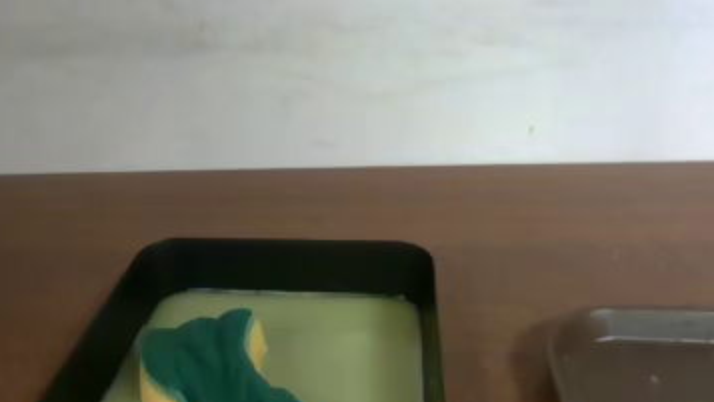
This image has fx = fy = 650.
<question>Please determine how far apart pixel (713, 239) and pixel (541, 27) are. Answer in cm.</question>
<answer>Best guess: 22.1 centimetres.</answer>
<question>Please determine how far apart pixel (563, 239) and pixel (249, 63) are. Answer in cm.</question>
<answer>Best guess: 30.9 centimetres.</answer>
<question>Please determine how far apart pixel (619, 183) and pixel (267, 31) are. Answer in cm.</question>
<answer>Best guess: 33.8 centimetres.</answer>
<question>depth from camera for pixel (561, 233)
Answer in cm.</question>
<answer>Looks like 51.2 centimetres.</answer>
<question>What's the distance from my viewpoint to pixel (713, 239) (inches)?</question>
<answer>Close to 19.6 inches.</answer>
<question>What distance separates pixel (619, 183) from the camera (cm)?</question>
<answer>Approximately 59.4 centimetres.</answer>
